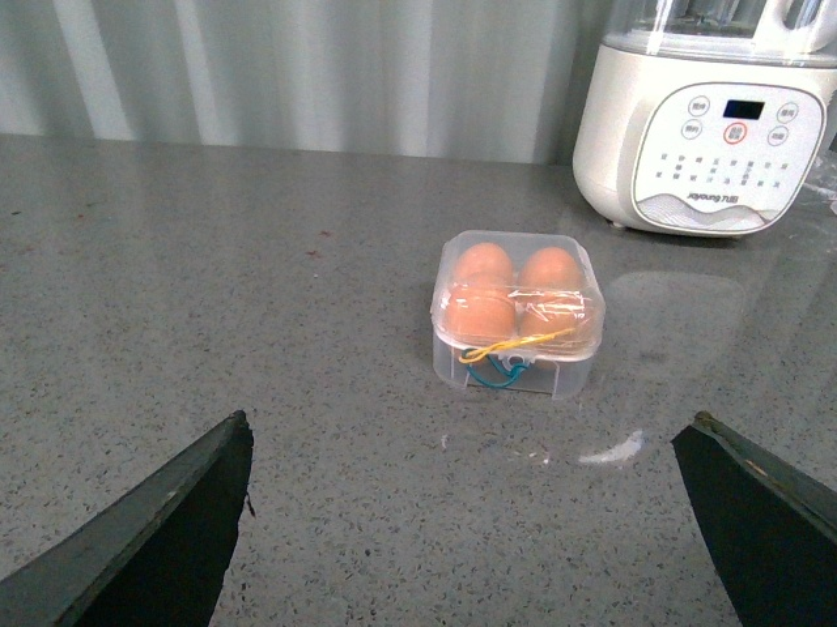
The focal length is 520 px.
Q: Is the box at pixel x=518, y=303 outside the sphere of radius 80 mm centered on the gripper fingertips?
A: yes
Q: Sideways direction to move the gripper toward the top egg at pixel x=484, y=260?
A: right
